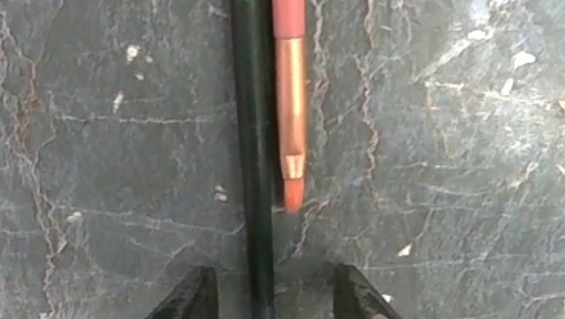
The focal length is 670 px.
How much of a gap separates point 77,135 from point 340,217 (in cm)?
5.8

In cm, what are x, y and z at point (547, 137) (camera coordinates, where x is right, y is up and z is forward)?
(5.3, 0.4, 13.3)

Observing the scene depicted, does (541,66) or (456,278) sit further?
(456,278)

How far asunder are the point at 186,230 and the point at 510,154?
0.232 ft

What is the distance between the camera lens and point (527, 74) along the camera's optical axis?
0.422 ft

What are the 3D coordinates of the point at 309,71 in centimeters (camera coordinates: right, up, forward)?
(0.5, 1.7, 13.1)

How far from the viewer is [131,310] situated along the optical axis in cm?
15.7

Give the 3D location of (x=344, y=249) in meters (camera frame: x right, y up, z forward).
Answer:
(0.014, -0.020, 0.147)

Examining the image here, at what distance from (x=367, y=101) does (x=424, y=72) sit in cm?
1.2

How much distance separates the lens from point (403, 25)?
0.413 ft

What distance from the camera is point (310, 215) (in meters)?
0.14

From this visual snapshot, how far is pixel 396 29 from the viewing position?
126 millimetres

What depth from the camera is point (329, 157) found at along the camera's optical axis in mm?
138

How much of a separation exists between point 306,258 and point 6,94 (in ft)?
0.24

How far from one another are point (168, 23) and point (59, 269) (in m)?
0.07

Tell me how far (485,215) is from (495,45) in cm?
3.7

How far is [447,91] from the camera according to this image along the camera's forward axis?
0.13 meters

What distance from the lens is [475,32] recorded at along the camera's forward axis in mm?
126

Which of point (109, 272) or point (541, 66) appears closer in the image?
point (541, 66)

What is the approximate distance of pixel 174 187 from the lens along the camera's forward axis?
0.14m
